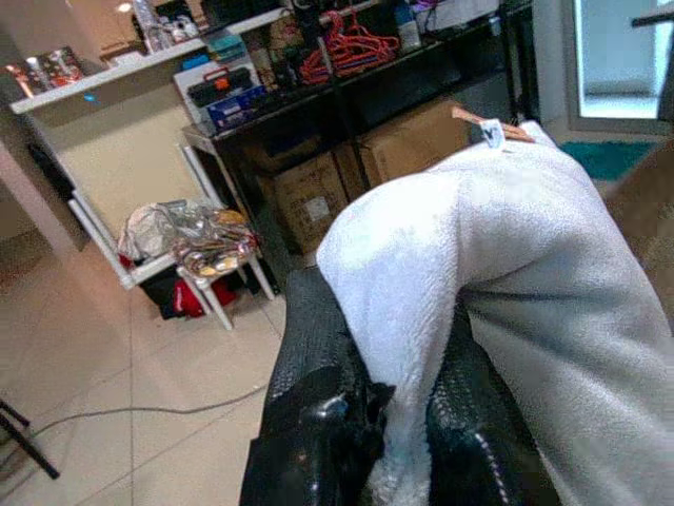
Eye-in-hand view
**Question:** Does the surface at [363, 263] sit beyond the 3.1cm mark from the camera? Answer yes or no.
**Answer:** Yes.

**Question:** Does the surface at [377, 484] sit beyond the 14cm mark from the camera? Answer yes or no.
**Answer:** No.

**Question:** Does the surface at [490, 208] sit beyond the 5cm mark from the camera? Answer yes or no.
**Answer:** Yes.

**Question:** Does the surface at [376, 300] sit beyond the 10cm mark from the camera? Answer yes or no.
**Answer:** No.

